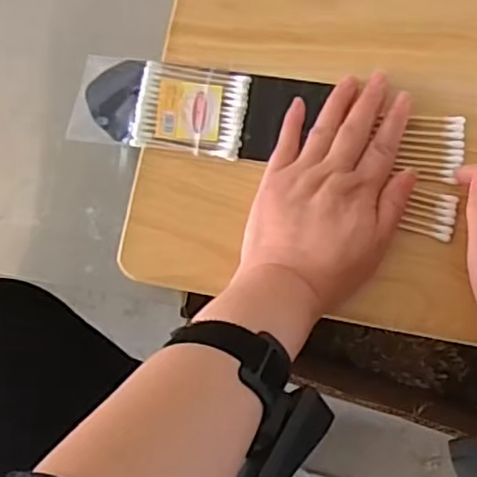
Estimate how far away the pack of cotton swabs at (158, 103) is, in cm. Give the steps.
Edge pixels: (77, 96), (245, 119)
Actual size: about 11.8 cm
Apparent size = sqrt((245 - 77)^2 + (119 - 96)^2) = 170 px
Focal length: about 650 px
Depth = focal length * actual size / apparent size = 650 * 11.8 / 170 = 45.1 cm
